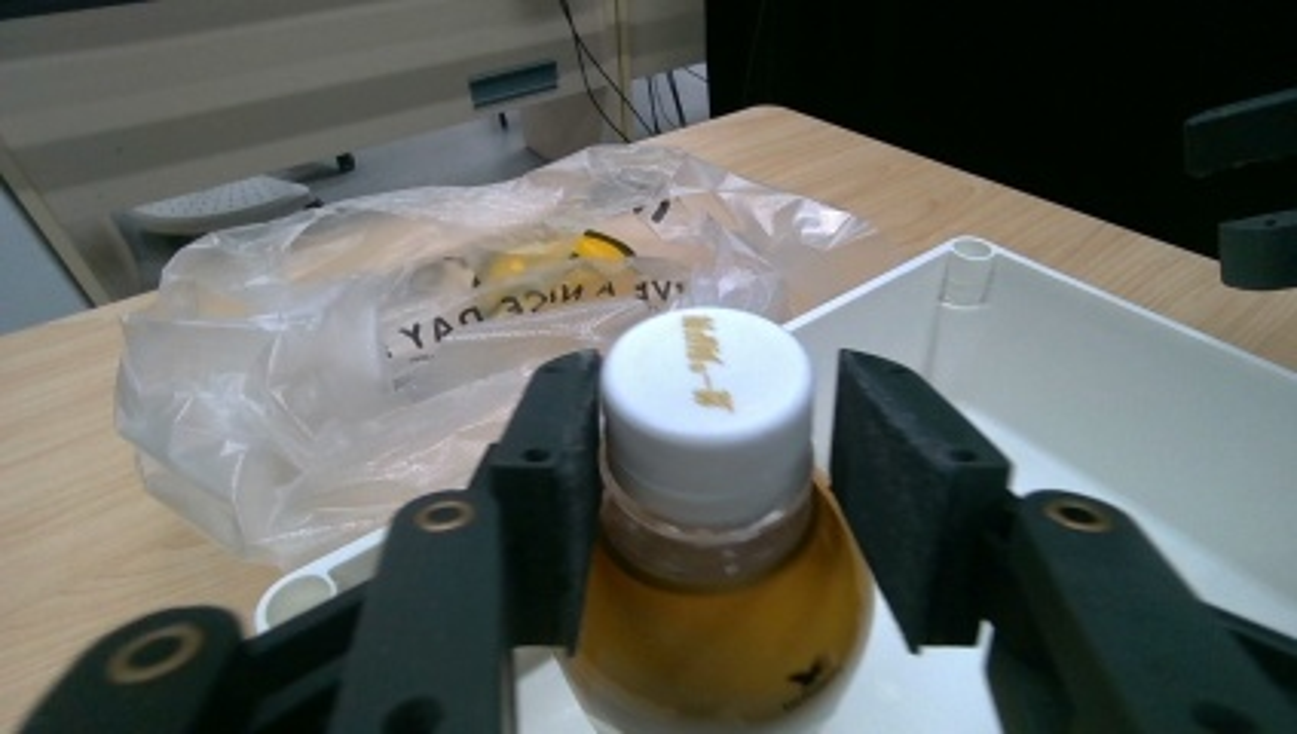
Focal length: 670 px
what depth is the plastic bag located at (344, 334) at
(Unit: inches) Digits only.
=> 11.1
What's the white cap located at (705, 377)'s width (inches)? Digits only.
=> 0.9
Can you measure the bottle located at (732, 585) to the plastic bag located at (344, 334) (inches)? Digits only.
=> 9.7
